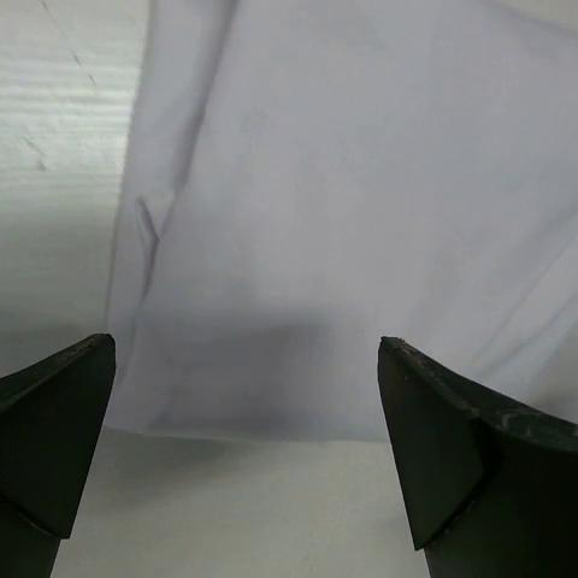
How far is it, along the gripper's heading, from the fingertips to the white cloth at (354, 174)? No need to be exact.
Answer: 9 centimeters
